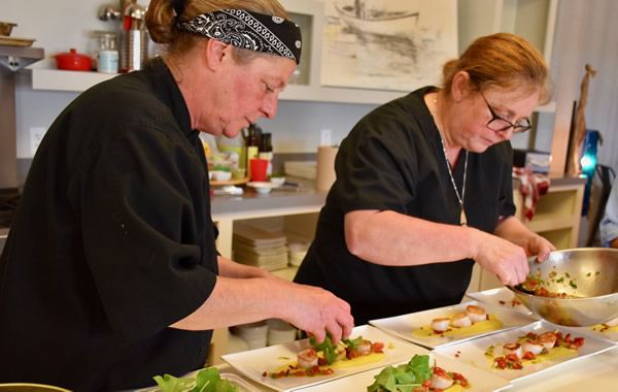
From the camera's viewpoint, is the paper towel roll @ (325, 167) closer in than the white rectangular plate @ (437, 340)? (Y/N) N
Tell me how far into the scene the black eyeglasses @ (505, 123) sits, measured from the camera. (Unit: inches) 97.9
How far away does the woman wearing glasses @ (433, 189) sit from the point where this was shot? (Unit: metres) 2.529
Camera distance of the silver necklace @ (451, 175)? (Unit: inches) 103.4
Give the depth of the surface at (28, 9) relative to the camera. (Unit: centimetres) 335.4
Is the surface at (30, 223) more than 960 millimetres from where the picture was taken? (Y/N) Y
